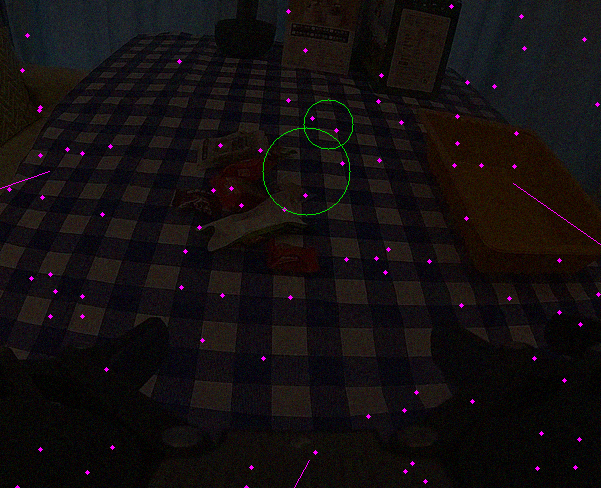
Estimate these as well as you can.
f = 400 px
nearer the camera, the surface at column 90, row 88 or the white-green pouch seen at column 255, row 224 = the white-green pouch seen at column 255, row 224
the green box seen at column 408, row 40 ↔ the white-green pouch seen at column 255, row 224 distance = 0.480 m
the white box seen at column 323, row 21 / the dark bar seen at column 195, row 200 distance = 0.488 m
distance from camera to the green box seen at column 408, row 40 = 0.627 m
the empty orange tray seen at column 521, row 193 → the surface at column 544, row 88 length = 0.623 m
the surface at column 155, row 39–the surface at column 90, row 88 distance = 0.302 m
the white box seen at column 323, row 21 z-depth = 0.676 m
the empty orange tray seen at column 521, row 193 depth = 0.526 m
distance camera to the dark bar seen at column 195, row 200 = 0.402 m
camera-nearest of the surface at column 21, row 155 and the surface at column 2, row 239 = the surface at column 2, row 239
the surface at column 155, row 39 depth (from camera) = 0.802 m
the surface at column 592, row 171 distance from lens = 1.060 m
